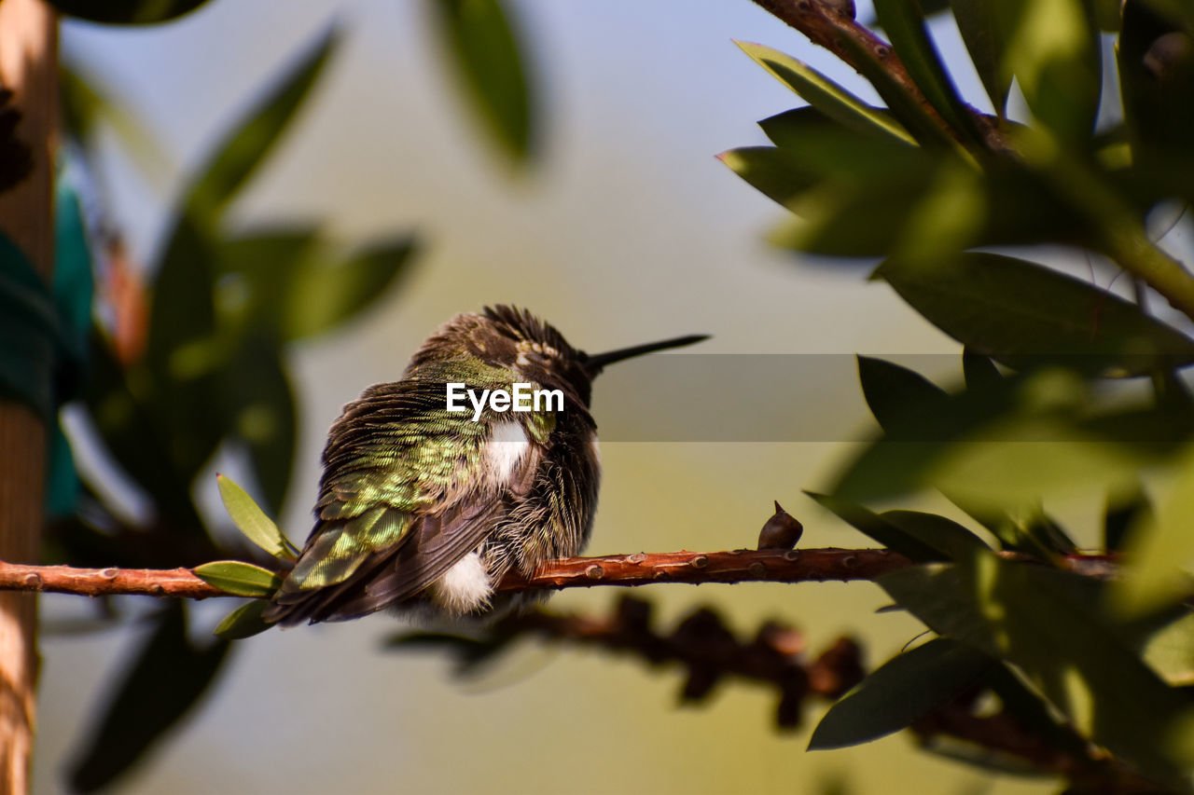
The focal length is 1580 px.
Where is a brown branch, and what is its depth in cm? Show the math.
Pixel: (777, 674)
Edge pixels: (395, 637), (1142, 781)
Span in pixels = √((1142 − 395)² + (781 − 637)²) = 761 px
Actual span ≈ 13.6 cm
Distance from the camera = focal length × actual span ÷ span in pixels = 1580 × 13.6 ÷ 761 = 28.2 cm
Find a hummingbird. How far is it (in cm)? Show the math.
Pixel: (454, 474)
Edge pixels: (282, 624), (698, 335)
Span in pixels = √((698 − 282)² + (624 − 335)²) = 507 px
Actual span ≈ 9.8 cm
Distance from the camera = focal length × actual span ÷ span in pixels = 1580 × 9.8 ÷ 507 = 30.5 cm
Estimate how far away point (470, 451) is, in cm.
30.8
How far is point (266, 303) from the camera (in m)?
0.346
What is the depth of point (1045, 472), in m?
0.176
